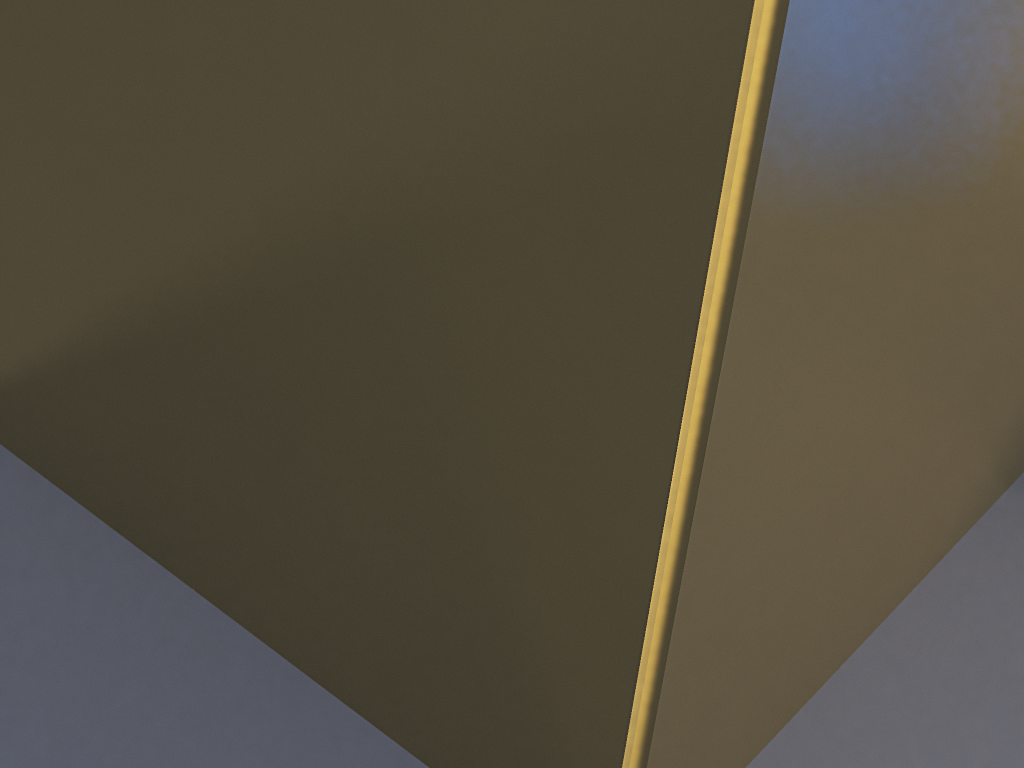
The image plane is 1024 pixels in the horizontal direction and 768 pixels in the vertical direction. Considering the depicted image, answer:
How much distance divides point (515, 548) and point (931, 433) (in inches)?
5.37

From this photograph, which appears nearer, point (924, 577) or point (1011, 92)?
point (1011, 92)

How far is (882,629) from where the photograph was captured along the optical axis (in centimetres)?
70.2

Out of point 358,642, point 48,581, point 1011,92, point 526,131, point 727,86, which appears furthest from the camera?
point 48,581

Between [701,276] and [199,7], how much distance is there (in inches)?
5.53

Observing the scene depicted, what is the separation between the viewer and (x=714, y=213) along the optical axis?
1.483 ft

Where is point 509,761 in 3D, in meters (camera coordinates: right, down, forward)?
(-0.001, 0.101, 0.625)

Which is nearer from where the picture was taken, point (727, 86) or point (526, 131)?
point (727, 86)

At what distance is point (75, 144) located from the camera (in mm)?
598

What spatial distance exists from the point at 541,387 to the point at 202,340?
125mm

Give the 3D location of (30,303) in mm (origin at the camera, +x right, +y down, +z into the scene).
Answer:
(-136, -23, 663)

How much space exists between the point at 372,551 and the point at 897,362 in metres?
0.144

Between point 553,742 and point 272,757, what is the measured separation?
0.095 metres

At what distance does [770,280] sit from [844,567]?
178mm

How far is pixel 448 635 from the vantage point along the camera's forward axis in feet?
2.000

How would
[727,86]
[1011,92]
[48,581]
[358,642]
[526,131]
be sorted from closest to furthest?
[727,86], [526,131], [1011,92], [358,642], [48,581]

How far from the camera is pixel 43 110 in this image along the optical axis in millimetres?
599

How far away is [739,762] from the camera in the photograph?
0.656 meters

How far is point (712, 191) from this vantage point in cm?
44.9

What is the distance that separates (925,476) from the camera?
0.655 metres

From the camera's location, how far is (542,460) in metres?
0.537

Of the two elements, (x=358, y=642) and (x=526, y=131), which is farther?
(x=358, y=642)

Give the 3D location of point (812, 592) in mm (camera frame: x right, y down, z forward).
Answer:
(80, 56, 625)
